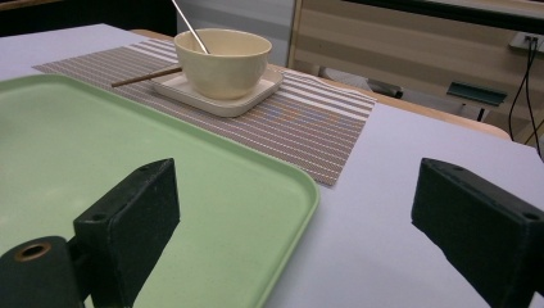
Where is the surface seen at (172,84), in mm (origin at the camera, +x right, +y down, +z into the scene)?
(-138, -97, 388)

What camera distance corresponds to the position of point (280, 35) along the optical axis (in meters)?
1.491

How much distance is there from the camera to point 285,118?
345 millimetres

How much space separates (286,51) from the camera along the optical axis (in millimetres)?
1520

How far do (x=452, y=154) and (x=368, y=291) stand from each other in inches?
8.77

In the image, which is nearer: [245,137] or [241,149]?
[241,149]

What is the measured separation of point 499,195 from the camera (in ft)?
0.240

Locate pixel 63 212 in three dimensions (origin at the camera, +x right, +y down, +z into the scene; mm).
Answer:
(-146, 41, 194)

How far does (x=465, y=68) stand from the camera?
1.205 m

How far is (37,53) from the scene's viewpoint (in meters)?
0.437

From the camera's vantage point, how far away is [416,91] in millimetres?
1406

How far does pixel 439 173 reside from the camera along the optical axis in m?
0.089

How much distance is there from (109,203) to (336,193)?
0.673 ft

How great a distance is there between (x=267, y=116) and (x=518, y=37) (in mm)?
1244

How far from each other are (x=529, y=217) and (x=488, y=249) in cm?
1.3

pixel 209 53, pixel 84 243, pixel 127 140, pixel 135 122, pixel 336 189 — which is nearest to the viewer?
pixel 84 243

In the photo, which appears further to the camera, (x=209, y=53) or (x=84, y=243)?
(x=209, y=53)

